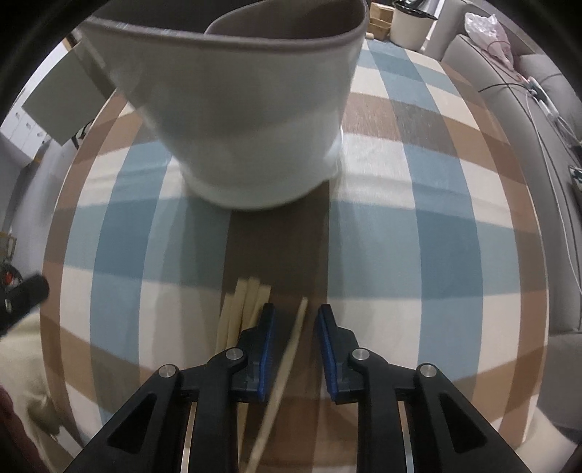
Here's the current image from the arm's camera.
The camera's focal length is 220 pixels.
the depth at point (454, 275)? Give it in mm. 144 millimeters.
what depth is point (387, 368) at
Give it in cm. Close to 7 centimeters.
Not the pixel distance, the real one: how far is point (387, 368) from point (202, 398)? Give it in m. Best guess: 0.07 meters.
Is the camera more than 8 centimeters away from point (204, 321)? Yes.
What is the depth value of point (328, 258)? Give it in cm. Around 15 centimeters.
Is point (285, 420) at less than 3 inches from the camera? No.
